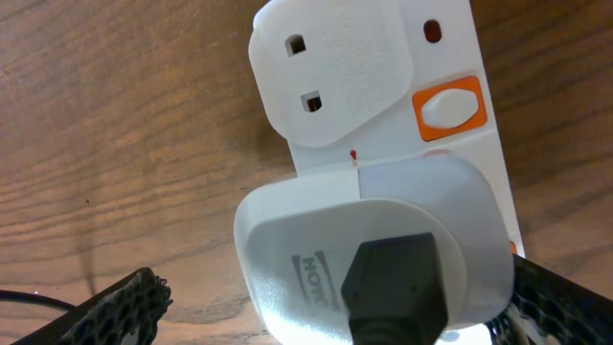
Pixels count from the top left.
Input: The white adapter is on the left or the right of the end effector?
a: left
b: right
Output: b
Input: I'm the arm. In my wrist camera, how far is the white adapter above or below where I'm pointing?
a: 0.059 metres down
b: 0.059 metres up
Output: b
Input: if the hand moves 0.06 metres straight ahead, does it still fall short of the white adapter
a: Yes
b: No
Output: b
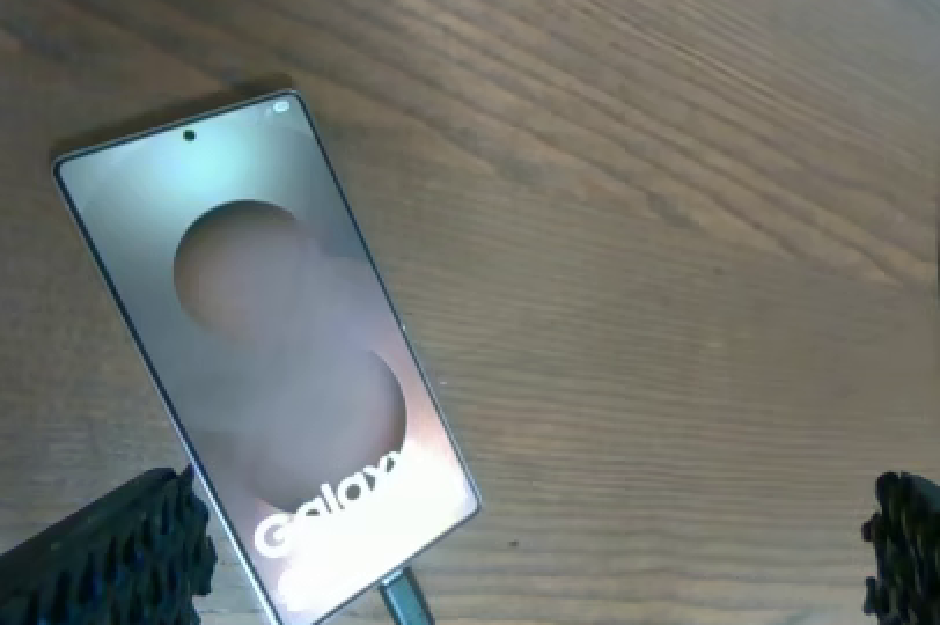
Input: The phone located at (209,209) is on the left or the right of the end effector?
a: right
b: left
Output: b
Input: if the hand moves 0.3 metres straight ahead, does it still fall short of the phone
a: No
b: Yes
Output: a
